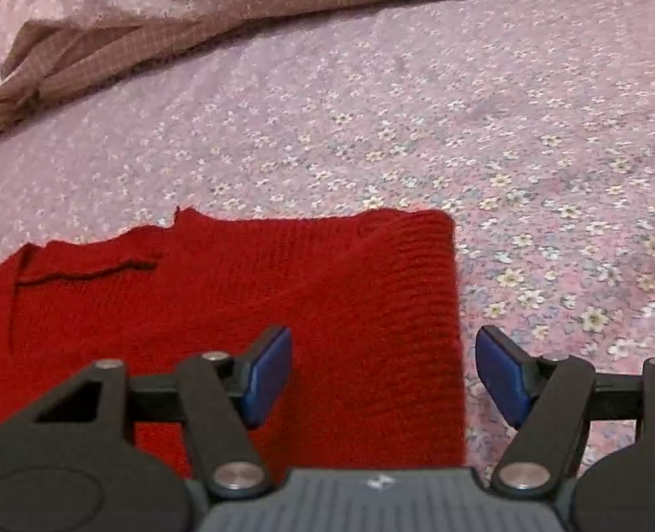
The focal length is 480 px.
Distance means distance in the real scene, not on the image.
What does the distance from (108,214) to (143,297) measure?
117mm

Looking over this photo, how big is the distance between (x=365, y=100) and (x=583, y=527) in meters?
0.340

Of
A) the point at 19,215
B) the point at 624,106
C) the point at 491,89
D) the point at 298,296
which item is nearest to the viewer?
the point at 298,296

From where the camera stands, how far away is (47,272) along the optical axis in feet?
0.917

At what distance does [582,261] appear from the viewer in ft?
0.631

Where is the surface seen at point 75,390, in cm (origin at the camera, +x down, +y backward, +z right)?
(2.4, -8.2, -4.8)

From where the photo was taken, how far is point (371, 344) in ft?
0.552

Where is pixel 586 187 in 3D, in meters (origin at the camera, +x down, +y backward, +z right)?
(-0.039, -0.224, 0.133)

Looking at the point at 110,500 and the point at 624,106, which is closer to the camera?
the point at 110,500

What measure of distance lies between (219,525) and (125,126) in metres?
0.453

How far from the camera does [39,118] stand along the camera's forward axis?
1.766ft

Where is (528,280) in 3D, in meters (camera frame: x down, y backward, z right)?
(0.007, -0.197, 0.085)

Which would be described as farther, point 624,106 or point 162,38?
point 162,38

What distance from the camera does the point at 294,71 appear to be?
416mm

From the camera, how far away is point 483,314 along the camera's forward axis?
0.634 ft

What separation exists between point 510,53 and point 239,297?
0.970ft

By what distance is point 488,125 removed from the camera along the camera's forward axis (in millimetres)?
287

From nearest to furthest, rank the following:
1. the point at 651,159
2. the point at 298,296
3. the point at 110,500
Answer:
the point at 110,500, the point at 298,296, the point at 651,159

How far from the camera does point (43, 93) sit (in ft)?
1.789

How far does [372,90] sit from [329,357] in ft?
0.824

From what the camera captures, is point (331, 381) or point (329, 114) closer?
point (331, 381)

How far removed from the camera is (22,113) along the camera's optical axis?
1.857ft

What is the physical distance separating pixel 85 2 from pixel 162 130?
0.812 feet
